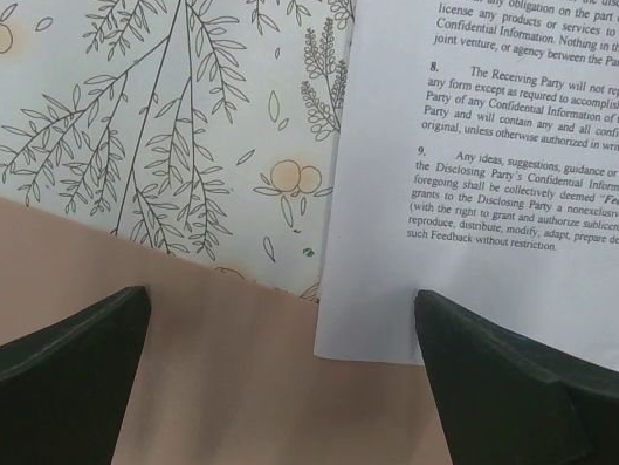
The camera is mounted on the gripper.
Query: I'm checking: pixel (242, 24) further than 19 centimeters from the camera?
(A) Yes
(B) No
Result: (B) No
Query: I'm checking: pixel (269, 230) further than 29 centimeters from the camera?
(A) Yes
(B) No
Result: (B) No
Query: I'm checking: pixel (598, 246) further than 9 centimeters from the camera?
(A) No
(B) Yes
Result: (B) Yes
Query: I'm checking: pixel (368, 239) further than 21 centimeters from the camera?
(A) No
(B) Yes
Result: (A) No
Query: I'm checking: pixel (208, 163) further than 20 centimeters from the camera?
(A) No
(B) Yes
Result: (A) No
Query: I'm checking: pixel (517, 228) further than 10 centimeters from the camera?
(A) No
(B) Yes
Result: (B) Yes
